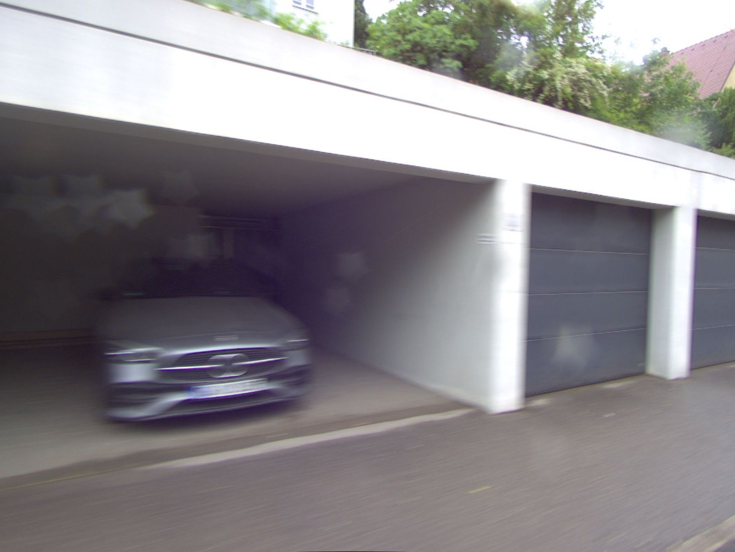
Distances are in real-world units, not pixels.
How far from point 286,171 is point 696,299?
6666mm

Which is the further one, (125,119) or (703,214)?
(703,214)

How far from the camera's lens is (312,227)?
26.0 ft

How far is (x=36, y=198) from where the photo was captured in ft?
22.8

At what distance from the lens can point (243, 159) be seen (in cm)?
478

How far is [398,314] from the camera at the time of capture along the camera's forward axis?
582 cm

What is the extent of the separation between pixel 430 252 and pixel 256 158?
85.8 inches

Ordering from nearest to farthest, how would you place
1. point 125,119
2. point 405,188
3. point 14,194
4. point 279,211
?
point 125,119
point 405,188
point 14,194
point 279,211

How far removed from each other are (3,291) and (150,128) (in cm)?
576

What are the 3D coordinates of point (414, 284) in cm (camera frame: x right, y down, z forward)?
(56, 9, 550)

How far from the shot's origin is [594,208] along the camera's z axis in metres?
5.72

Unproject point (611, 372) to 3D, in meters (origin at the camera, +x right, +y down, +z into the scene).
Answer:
(3.23, 1.22, 6.08)

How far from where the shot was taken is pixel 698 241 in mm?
7241

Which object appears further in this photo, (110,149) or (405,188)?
(405,188)

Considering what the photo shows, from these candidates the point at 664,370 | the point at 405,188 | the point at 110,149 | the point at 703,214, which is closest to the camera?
the point at 110,149

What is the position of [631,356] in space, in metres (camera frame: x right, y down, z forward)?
(3.68, 1.08, 6.41)

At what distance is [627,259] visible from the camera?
248 inches

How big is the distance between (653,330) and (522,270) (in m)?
3.10

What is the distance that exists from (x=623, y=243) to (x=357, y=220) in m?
3.62

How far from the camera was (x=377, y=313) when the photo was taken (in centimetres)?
618

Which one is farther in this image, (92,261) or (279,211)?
(279,211)

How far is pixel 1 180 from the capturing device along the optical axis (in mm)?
6156

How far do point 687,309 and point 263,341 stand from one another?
238 inches
